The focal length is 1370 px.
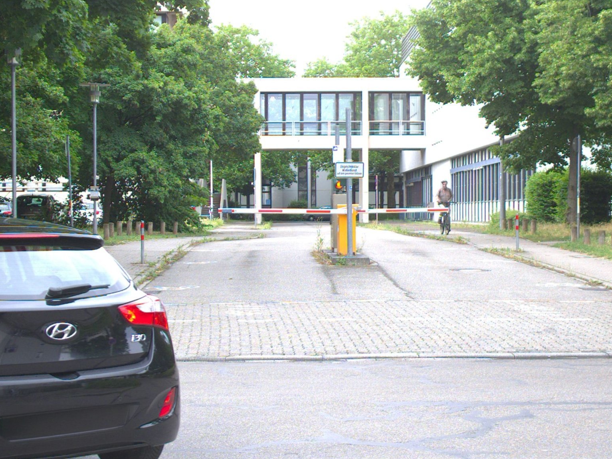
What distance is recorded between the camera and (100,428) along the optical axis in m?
6.55

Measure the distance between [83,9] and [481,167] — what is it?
5457 cm

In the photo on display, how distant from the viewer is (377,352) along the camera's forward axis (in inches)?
577

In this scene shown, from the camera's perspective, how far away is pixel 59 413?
6455 millimetres

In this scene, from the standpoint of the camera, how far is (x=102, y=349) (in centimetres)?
663

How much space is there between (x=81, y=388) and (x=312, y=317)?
11.2 meters

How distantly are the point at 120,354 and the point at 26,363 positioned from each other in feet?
2.50

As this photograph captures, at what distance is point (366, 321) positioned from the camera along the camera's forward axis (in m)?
17.3

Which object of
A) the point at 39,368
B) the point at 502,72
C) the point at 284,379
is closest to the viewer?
the point at 39,368

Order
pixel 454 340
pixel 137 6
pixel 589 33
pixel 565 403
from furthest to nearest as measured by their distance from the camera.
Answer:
pixel 589 33 → pixel 137 6 → pixel 454 340 → pixel 565 403

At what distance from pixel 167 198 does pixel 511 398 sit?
41074mm

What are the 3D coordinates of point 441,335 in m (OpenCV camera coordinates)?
(1.57, 1.22, 15.85)

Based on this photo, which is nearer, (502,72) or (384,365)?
(384,365)

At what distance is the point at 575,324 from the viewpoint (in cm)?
1718

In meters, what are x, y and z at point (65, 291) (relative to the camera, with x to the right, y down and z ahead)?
(-1.25, 0.32, 7.11)

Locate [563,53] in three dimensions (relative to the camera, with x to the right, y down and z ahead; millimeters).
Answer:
(6909, -4702, 36820)

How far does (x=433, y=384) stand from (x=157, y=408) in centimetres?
517

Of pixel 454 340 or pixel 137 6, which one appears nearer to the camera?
pixel 454 340

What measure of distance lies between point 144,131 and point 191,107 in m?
1.83

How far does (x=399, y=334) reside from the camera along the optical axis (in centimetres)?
1600

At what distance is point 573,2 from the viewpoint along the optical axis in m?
34.3

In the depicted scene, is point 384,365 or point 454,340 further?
point 454,340

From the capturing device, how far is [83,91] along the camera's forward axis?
1794 inches
